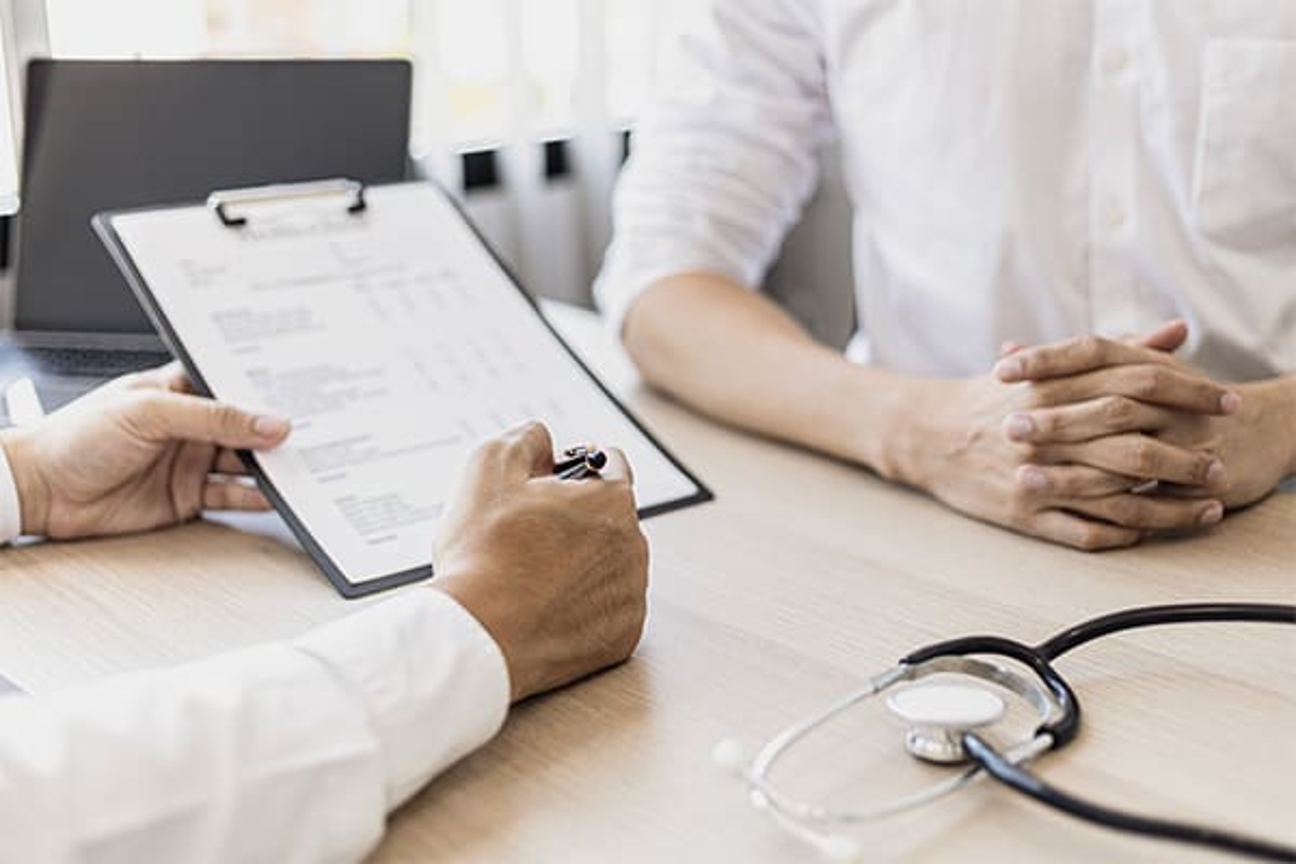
Q1. Looking at this photo, what's the depth of the clipboard?
A1. 1283 millimetres

Q2. What's the spatial distance between the clipboard at (370, 357) and the stethoscope chest piece at (942, 718)?
A2. 445 millimetres

Q3. How much farther into the scene does point (430, 344) lie than the stethoscope chest piece at (942, 718)?
A3. 328 millimetres

